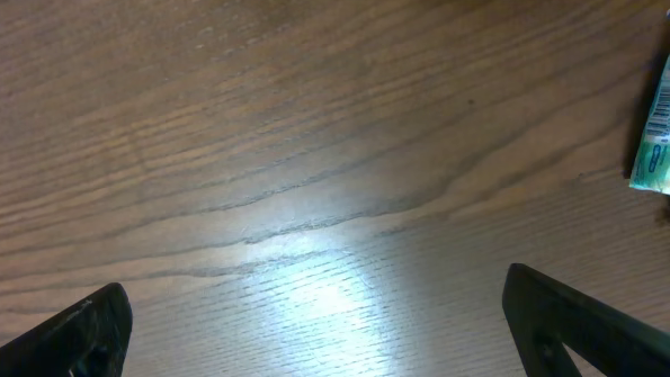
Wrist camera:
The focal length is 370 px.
distance from fingertips to the pale green wipes packet - 21.6 cm
